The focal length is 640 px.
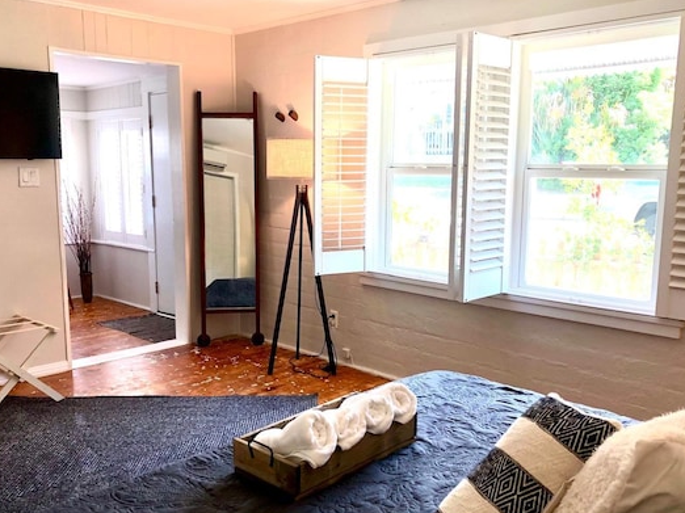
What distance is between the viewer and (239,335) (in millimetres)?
5363

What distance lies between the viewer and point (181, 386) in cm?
412

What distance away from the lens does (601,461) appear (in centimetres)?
120

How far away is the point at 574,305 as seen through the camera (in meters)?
3.36

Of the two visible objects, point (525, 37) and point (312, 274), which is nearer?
point (525, 37)

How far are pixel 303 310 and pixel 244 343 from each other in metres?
0.66

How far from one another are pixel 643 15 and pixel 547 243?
1196mm

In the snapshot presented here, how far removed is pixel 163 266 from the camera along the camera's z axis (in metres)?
6.17

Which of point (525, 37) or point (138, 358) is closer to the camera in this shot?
point (525, 37)

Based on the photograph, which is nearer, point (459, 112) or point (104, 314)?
point (459, 112)

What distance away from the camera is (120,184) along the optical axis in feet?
21.8

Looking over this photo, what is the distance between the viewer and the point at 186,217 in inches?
196

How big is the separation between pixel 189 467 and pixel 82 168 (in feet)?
19.4

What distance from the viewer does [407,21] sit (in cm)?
398

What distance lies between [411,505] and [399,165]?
285 cm

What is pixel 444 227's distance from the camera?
402cm

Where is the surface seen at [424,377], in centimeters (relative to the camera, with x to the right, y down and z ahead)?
(33, 48, 257)

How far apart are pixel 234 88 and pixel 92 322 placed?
2549 millimetres

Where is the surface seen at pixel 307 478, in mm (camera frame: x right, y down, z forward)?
(-90, 573, 1642)

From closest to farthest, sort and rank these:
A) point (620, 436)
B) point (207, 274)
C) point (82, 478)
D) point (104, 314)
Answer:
point (620, 436)
point (82, 478)
point (207, 274)
point (104, 314)

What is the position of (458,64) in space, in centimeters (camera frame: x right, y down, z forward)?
(60, -99, 336)

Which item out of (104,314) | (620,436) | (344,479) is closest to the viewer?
(620,436)

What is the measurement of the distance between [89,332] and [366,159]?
9.85 feet
